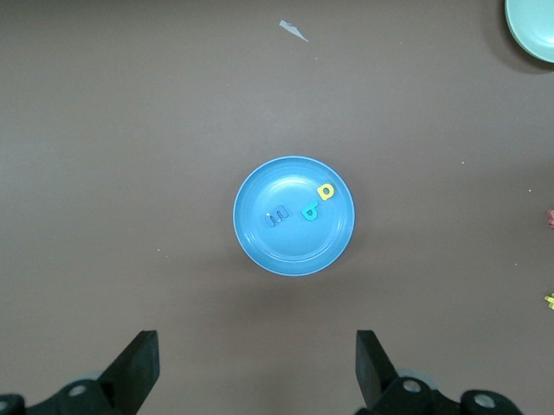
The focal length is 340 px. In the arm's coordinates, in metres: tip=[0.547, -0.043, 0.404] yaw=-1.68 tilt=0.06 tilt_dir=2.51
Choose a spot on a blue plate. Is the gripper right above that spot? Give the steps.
Blue plate: pixel (293, 212)
Spot straight below the gripper: (281, 214)
Gap right in the image ≈ 0.020 m
Gap up in the image ≈ 0.004 m
Image right, in the arm's axes = (cos(yaw), sin(yaw)) = (cos(-1.68), sin(-1.68)) = (-0.109, -0.994)
Image up, in the arm's axes = (-sin(yaw), cos(yaw)) = (0.994, -0.109)
Move = gap right × image right + gap up × image up = 0.020 × (-0.109, -0.994) + 0.004 × (0.994, -0.109) = (0.002, -0.020) m
Goal = tip + move = (0.547, -0.043) + (0.002, -0.020) = (0.549, -0.063) m
Distance to move = √(0.002² + (-0.020)²) = 0.02010 m
Lined up (within 0.02 m)? 0.02010 ≥ 0.02, so no
